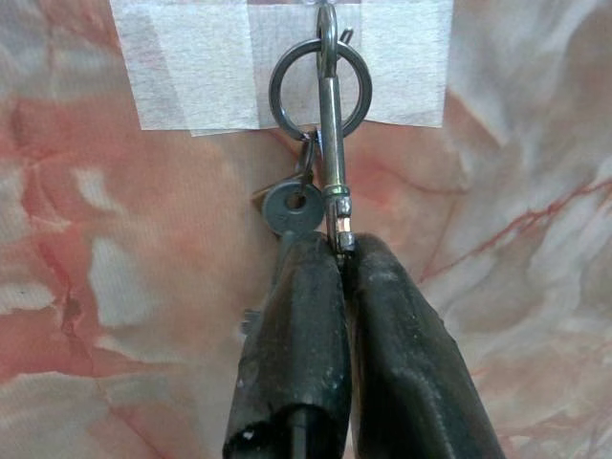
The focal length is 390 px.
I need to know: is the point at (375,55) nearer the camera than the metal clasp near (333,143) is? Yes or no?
No
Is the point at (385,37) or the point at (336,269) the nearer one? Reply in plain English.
Of the point at (385,37) and the point at (336,269), the shallower in depth is the point at (336,269).
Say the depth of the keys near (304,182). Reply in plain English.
The distance from the camera to the keys near (304,182) comes out to 120 millimetres.
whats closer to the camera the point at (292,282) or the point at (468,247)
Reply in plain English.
In the depth comparison of the point at (292,282) and the point at (468,247), the closer one is the point at (292,282).
